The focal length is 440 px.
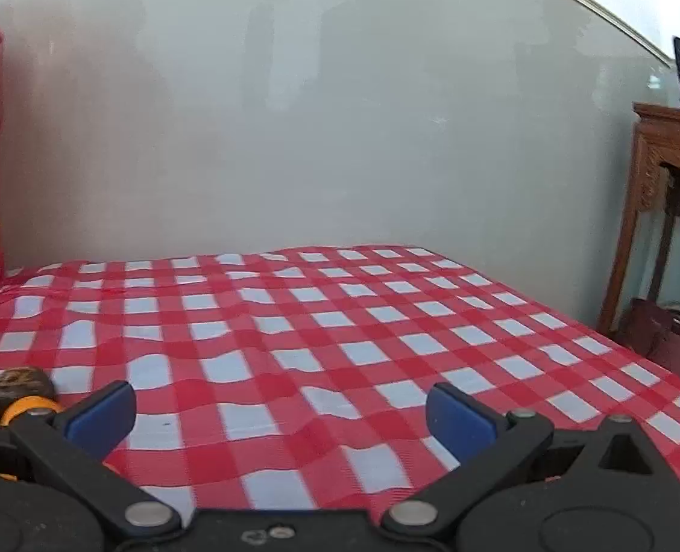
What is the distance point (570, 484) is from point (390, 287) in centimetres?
43.7

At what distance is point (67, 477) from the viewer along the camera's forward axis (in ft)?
0.188

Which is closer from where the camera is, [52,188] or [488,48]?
[52,188]

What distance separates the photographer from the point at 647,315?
77.2cm

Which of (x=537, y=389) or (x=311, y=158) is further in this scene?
(x=311, y=158)

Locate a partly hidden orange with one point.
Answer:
(22, 407)

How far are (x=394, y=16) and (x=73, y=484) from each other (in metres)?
0.679

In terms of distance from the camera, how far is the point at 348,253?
60.4 centimetres

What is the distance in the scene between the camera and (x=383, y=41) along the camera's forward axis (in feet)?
1.917

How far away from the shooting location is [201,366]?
297mm

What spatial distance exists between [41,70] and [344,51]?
0.397m

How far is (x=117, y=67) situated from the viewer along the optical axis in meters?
0.447

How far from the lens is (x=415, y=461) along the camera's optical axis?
226mm

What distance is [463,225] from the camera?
73.6 centimetres

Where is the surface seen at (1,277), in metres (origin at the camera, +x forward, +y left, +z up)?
(0.380, 0.359, -0.001)

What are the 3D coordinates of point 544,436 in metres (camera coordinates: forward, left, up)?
(0.080, -0.042, -0.032)

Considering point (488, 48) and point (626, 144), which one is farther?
point (626, 144)

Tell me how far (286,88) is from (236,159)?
0.116 metres
